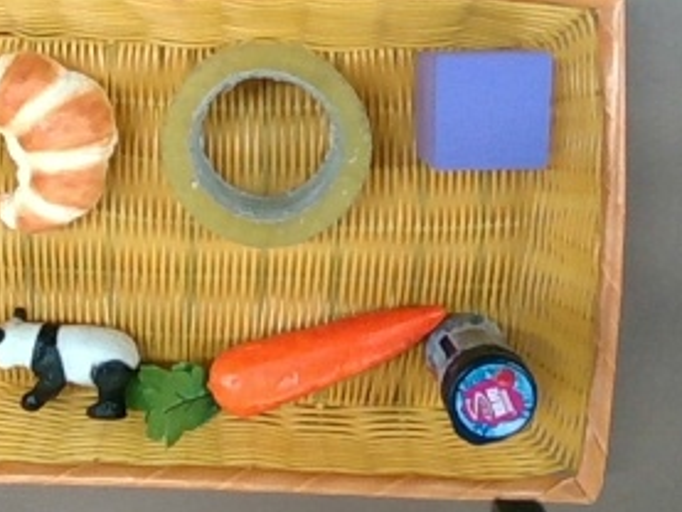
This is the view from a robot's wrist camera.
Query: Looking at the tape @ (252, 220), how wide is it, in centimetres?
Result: Roughly 11.0 cm.
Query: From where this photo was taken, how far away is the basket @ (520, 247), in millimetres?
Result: Roughly 569 mm.
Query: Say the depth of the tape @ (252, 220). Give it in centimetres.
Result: Roughly 52.2 cm.
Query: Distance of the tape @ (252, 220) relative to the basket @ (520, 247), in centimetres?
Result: Roughly 16.7 cm.
